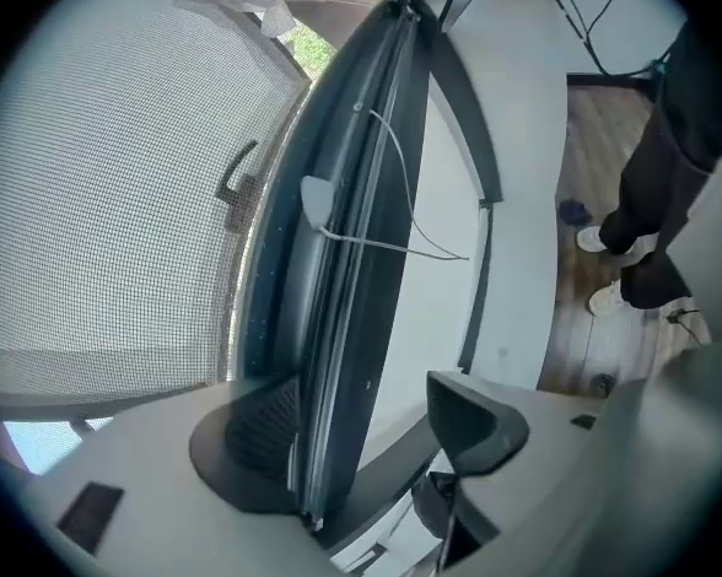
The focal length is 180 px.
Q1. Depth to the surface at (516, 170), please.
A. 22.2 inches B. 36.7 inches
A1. A

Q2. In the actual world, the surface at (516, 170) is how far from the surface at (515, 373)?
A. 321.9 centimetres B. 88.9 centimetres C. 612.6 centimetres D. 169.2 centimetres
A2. B

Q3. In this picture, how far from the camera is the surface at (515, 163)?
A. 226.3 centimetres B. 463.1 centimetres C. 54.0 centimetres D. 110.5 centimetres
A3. C

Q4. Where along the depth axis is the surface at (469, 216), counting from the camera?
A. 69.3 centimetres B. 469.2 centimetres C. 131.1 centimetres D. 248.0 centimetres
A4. A

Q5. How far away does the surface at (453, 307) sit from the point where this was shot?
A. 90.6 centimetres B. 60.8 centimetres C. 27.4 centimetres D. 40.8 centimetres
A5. B

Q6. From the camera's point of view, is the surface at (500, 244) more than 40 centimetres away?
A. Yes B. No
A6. A

